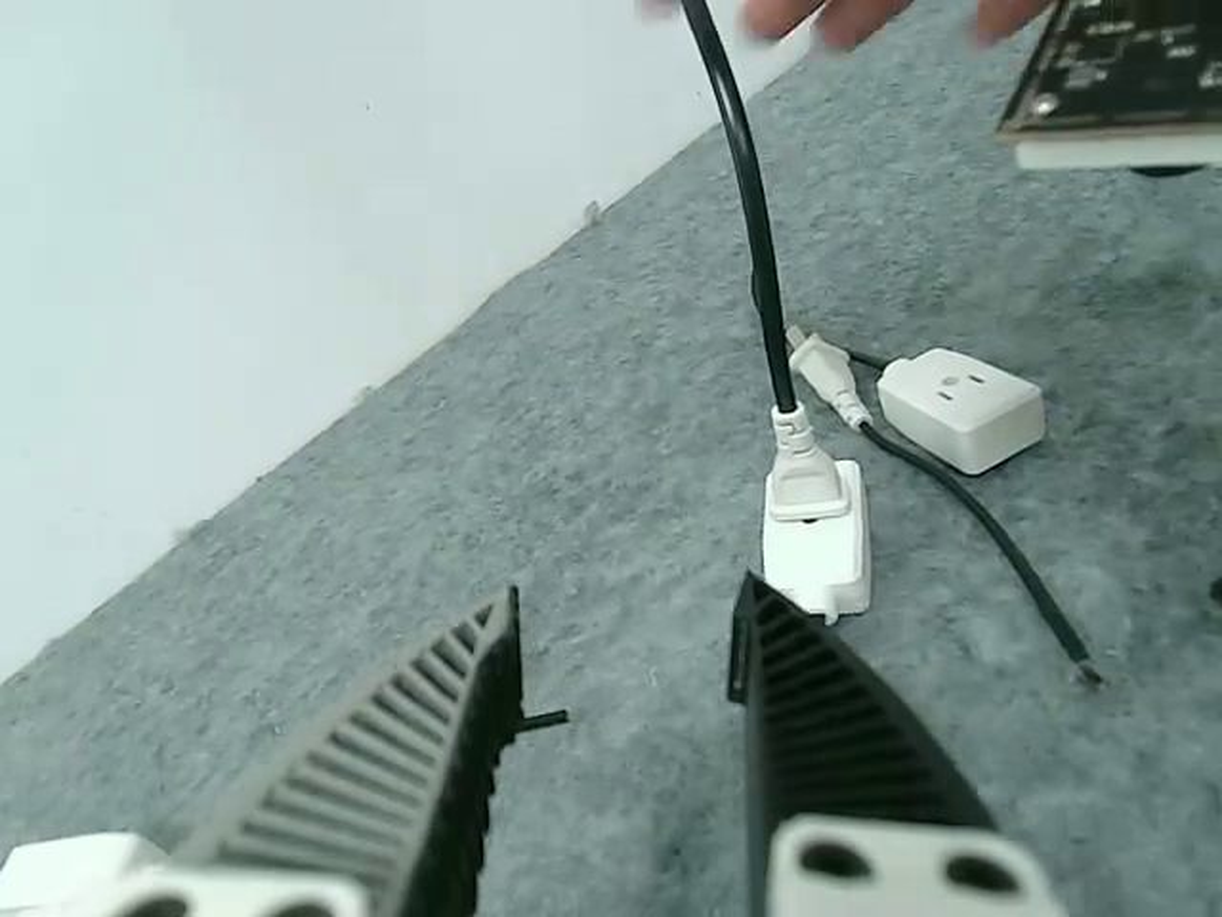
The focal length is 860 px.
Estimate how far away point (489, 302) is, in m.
0.53
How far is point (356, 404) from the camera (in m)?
0.49
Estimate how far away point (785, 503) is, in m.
0.26
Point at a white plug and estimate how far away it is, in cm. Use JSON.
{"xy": [969, 411], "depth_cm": 26.7}
